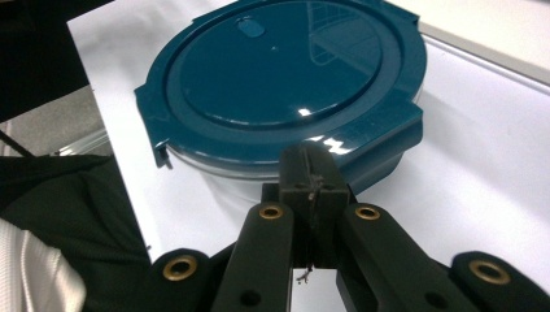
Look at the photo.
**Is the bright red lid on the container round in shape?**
The lid is round, but it is dark teal-blue rather than bright red.

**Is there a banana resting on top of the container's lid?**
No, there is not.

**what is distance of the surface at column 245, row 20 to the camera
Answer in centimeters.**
17.6 centimetres.

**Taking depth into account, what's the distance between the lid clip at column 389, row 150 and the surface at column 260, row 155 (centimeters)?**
5.4 centimetres.

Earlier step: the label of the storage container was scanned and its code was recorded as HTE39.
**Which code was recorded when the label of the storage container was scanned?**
The recorded code was HTE39.

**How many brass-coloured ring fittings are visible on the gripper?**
Four brass-coloured ring fittings are visible on the gripper.

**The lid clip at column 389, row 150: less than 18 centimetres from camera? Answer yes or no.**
Yes.

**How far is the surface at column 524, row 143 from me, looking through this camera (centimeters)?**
17.0 centimetres.

